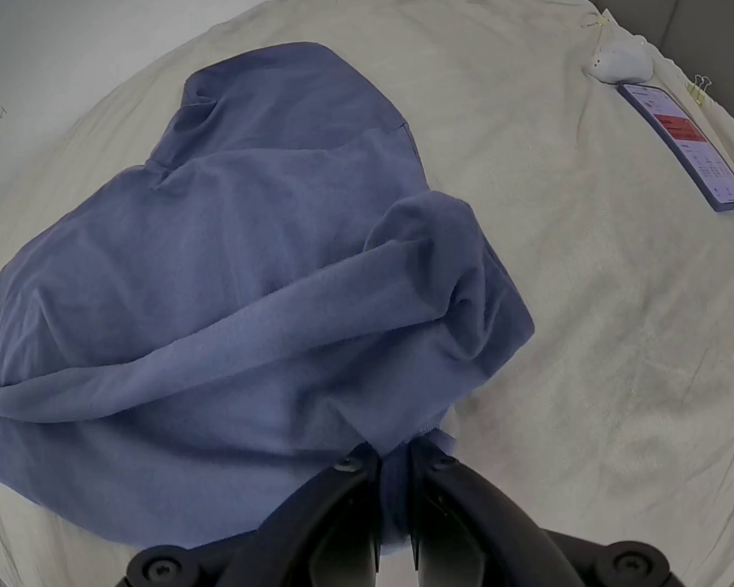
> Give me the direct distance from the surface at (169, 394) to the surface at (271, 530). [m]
0.110
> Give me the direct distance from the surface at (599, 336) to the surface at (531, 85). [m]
0.219
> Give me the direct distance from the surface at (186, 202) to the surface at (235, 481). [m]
0.174
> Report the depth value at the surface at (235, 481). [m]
0.122
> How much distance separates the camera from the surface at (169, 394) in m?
0.133
